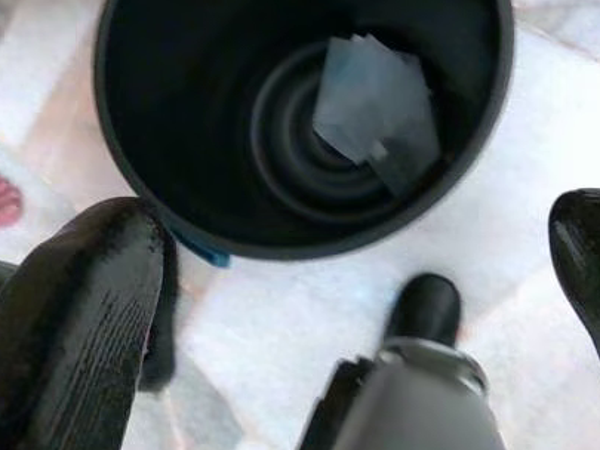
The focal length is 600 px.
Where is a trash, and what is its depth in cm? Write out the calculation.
Position in the image: (369, 108)
Opposite edges: (342, 155), (415, 56)
Apparent span = √((415 - 342)² + (155 - 56)²) = 123 px
True span ≈ 12.8 cm
Distance = focal length · true span / apparent span = 600 · 12.8 / 123 = 62.4 cm
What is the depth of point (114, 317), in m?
0.076
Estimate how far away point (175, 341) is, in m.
0.686
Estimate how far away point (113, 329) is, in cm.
7.5
